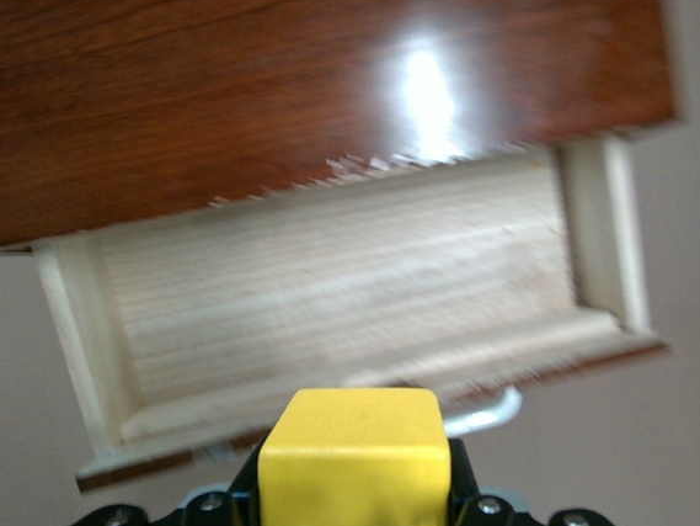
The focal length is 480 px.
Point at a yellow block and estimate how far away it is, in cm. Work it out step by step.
Position in the image: (357, 460)
Endpoints: (260, 485), (449, 485)
Span in the image = 449 − 260 = 189 px
True span ≈ 5.0 cm
Distance from the camera = focal length × true span ÷ span in the image = 480 × 5.0 ÷ 189 = 12.7 cm
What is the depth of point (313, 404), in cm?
15.8
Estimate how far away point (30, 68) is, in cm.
20.2
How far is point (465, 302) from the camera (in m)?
0.33
